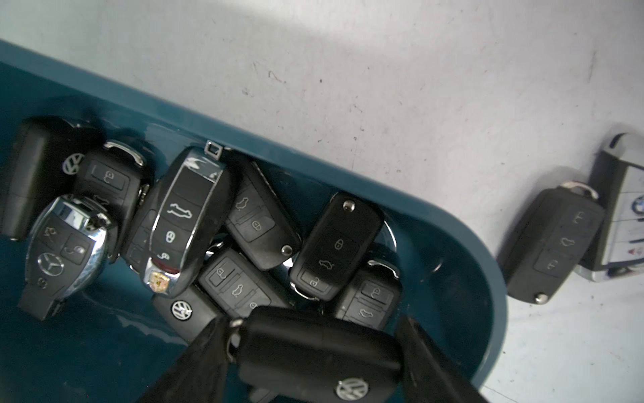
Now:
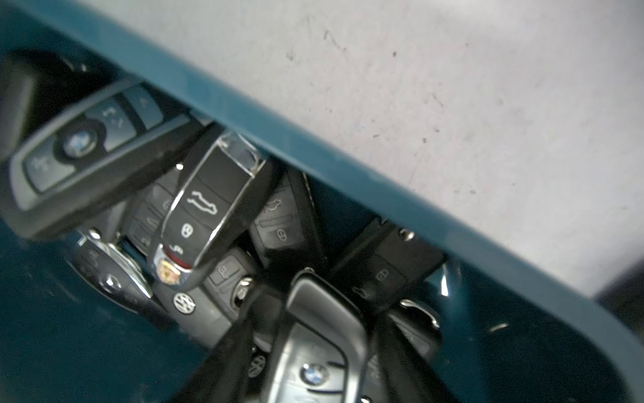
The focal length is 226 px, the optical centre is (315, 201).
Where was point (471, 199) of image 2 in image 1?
[399, 176]
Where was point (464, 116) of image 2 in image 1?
[379, 117]
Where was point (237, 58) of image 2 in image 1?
[205, 99]
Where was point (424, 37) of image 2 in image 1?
[339, 66]
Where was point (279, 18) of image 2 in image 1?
[233, 66]
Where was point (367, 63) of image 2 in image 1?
[303, 89]
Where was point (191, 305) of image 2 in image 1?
[189, 311]
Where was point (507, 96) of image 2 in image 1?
[404, 99]
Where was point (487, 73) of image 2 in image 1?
[387, 85]
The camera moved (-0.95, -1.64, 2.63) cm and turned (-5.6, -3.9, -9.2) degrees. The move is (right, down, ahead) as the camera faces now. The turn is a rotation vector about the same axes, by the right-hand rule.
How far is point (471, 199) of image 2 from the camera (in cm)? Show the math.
In image 1: (399, 176)
Lens distortion: small
Corrected for the turn = (399, 176) rotated by (5.6, 3.9, 9.2) degrees = (423, 168)
Disparity in x = 423 - 471 = -48 px
Pixels from centre = 423 - 315 = 108 px
Depth = (focal length * move right - pixels from centre * move ahead) / disparity = (226 * (-0.95) - 108 * 2.63) / (-48) = (-214.7 - 284.04) / (-48) = -498.74 / (-48) = 10.4 cm
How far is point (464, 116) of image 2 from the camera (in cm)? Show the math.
In image 1: (379, 117)
Lens distortion: small
Corrected for the turn = (379, 117) rotated by (5.6, 3.9, 9.2) degrees = (414, 102)
Disparity in x = 414 - 464 = -50 px
Pixels from centre = 414 - 315 = 99 px
Depth = (focal length * move right - pixels from centre * move ahead) / disparity = (226 * (-0.95) - 99 * 2.63) / (-50) = (-214.7 - 260.37) / (-50) = -475.07 / (-50) = 9.5 cm
